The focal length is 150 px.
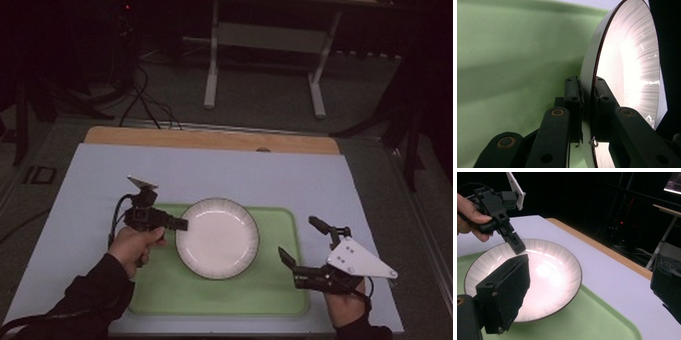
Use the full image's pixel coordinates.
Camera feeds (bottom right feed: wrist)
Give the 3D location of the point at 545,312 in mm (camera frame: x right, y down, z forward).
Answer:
(-32, 79, 213)

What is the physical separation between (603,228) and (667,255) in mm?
752

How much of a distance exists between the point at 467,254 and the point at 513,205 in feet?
0.550

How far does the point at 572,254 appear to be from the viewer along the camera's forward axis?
0.980ft

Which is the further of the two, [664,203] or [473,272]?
[664,203]

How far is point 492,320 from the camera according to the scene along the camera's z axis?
0.069m

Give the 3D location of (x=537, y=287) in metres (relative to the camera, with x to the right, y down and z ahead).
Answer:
(-0.053, 0.054, 0.265)

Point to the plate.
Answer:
(546, 273)

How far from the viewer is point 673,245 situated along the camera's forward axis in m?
1.536

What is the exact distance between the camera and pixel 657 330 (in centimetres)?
29.3

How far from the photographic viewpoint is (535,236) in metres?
0.533

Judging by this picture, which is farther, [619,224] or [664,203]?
[619,224]

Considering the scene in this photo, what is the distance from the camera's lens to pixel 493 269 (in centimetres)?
27.7

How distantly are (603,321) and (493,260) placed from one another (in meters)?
0.234

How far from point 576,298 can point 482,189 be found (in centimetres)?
27.7

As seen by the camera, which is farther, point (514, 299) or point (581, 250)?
point (581, 250)

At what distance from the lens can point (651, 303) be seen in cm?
35.7

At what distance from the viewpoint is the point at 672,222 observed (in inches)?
54.94
